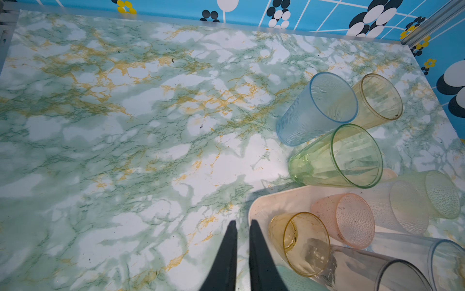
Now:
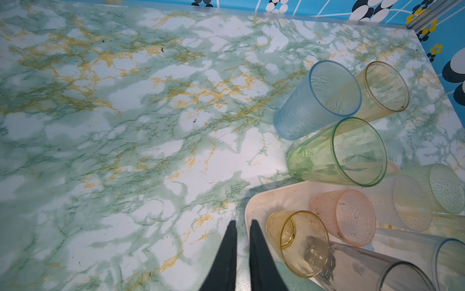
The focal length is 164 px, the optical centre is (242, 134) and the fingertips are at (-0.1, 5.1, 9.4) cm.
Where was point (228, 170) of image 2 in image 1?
[232, 174]
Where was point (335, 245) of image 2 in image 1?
[335, 247]
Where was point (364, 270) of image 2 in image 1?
[363, 269]
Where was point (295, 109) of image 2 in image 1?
[296, 116]
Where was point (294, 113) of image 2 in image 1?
[295, 120]
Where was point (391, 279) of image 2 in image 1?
[388, 279]
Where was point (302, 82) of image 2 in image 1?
[303, 91]
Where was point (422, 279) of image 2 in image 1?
[418, 277]
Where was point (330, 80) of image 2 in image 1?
[329, 90]
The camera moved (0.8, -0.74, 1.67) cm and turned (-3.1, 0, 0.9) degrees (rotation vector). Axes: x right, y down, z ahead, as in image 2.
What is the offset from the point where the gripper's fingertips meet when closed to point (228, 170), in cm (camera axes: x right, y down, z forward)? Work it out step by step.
Same point in image 1: (232, 174)
Lens distortion: small
Without the rotation = (232, 174) rotated by (3.1, 0, -0.9) degrees = (233, 165)
Shift in x = 233 - 228 = 5 px, too small to triangulate
Estimated depth ~ 29.9 cm
Right of the camera ~ -2.7 cm
Down from the camera ~ 6.1 cm
From the fingertips = (right, down, depth) - fingertips = (-2.7, 6.1, 29.9) - (-0.1, 5.1, 9.4) = (-2.6, 1.0, 20.5) cm
Between the fingers? no
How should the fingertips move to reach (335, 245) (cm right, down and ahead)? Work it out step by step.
Same point in image 1: (335, 247)
Lens distortion: small
Without the rotation = (335, 247) rotated by (3.1, 0, -0.9) degrees = (333, 233)
Shift in y = 233 - 245 = -12 px
Pixels from centre = 233 - 134 = 99 px
Depth = (focal length * move down - pixels from centre * move ahead) / shift = (164 * (-0.74) - 99 * 1.67) / (-12) = (-121.36 - 165.33) / (-12) = -286.69 / (-12) = 23.9 cm
Right of the camera ~ 13.6 cm
Down from the camera ~ 15.3 cm
From the fingertips = (right, down, depth) - fingertips = (13.6, 15.3, 23.9) - (-0.1, 5.1, 9.4) = (13.7, 10.2, 14.5) cm
Between the fingers? no
